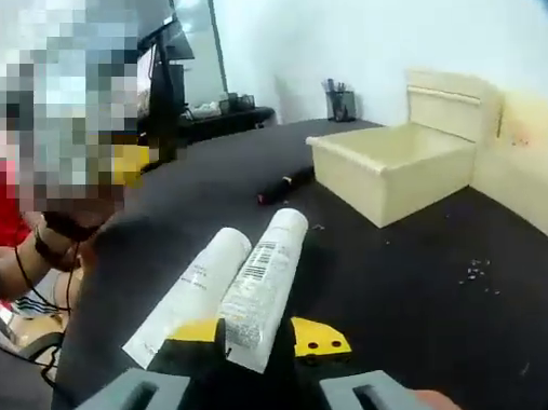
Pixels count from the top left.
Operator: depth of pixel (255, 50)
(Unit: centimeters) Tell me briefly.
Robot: The camera sees pixel (255, 50) at a depth of 125.1cm.
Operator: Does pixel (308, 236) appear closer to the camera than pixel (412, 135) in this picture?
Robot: Yes.
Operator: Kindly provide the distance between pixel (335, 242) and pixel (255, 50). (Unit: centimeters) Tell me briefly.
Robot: Measured in 3D, the distance from pixel (335, 242) to pixel (255, 50) is 151.3cm.
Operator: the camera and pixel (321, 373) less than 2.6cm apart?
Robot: No.
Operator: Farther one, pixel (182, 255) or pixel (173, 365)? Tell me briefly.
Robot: Ranking pixel (182, 255) and pixel (173, 365) by depth, the farther comes out as pixel (182, 255).
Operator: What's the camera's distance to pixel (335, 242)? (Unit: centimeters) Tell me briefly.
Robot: From where the picture was taken, pixel (335, 242) is about 17.7cm away.
